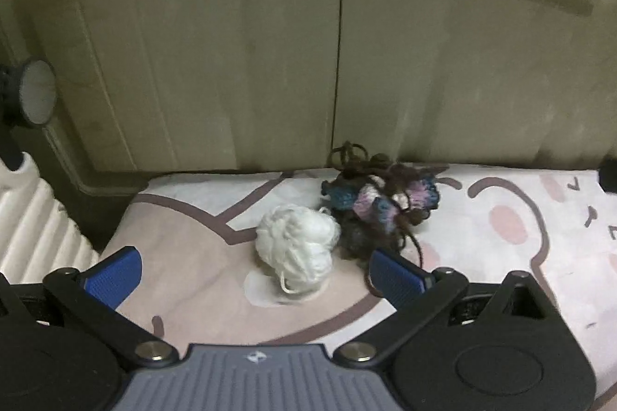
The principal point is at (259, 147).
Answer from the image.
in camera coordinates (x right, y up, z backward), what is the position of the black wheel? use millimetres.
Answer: (-156, 50, -191)
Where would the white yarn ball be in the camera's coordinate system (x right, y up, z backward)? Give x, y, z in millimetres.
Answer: (26, -54, -234)
